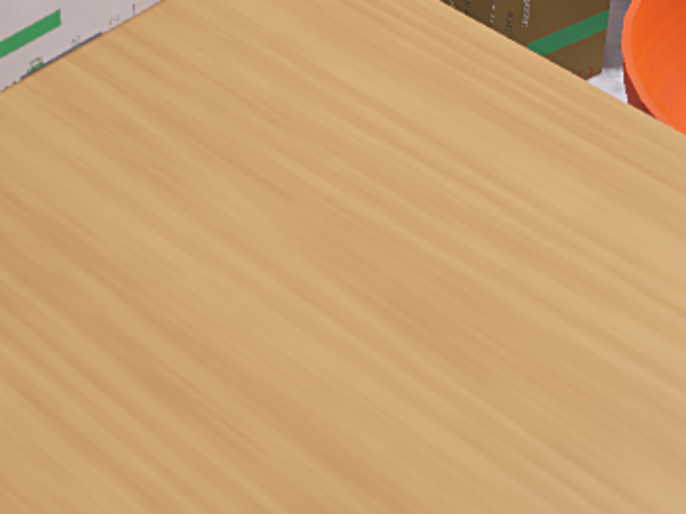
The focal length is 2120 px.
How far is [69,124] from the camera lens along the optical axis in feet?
1.759

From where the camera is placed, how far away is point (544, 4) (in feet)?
2.702

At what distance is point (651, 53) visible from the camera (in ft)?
2.587

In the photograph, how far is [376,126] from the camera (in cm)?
53.8

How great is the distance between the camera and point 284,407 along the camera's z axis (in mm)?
459
